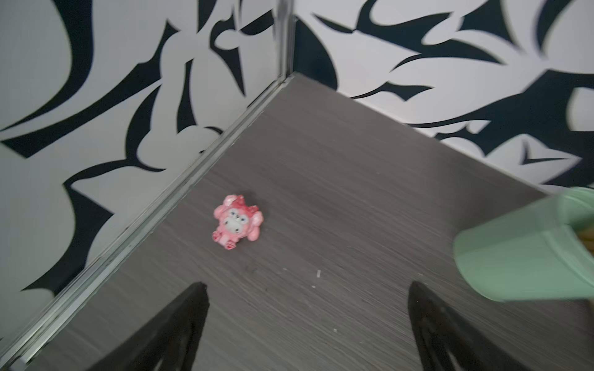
Q: In the left-right direction, how far is the small pink toy at pixel column 237, row 222 from the fingers?
Options: left 9.4 centimeters | right 9.4 centimeters
A: left 9.4 centimeters
Q: What's the camera depth reading for the small pink toy at pixel column 237, row 222?
Options: 57.3 centimeters | 29.8 centimeters
A: 29.8 centimeters
